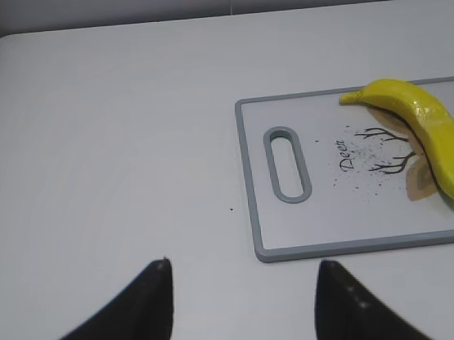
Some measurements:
If you want to line up with the board @ (251, 204), is it a left or a right move?
Going by the photo, right.
Determine if the end effector, advanced 10 centimeters along its pointing direction, would still be short of the board @ (251, 204).
yes
